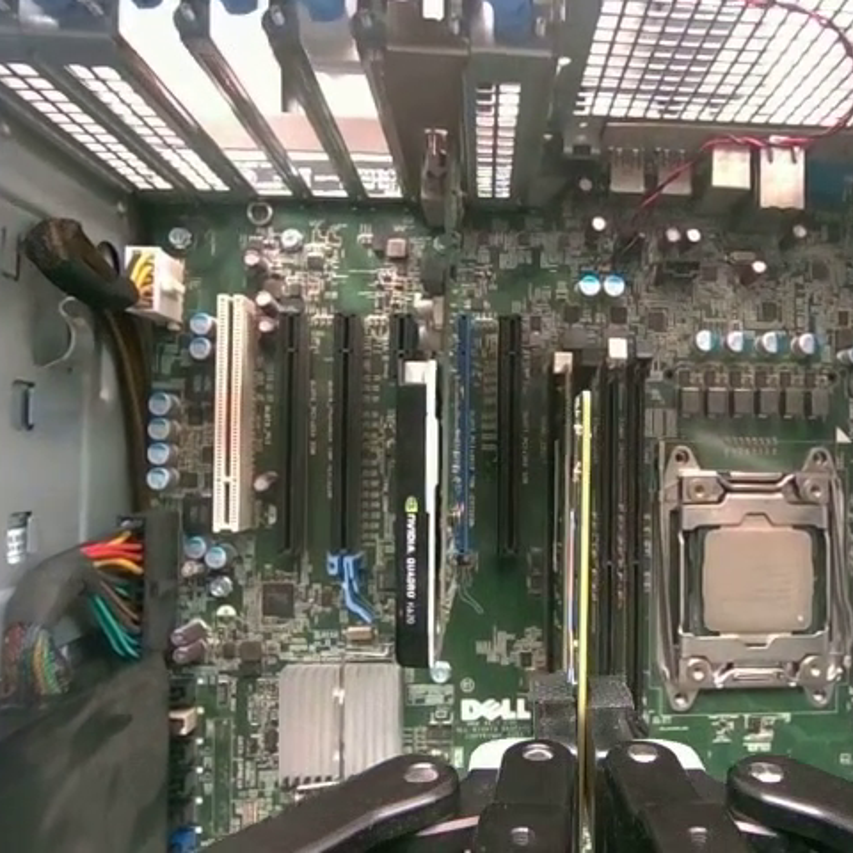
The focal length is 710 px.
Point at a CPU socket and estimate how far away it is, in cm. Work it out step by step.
Pixel: (754, 605)
Endpoints: (752, 473), (752, 686)
Apparent size = 686 - 473 = 213 px
Actual size ~ 8.3 cm
Distance = focal length * actual size / apparent size = 710 * 8.3 / 213 = 27.7 cm
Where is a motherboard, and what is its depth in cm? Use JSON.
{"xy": [502, 452], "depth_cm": 26.5}
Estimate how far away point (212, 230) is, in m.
0.268
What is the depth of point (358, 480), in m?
0.266
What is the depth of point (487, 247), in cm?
27.5
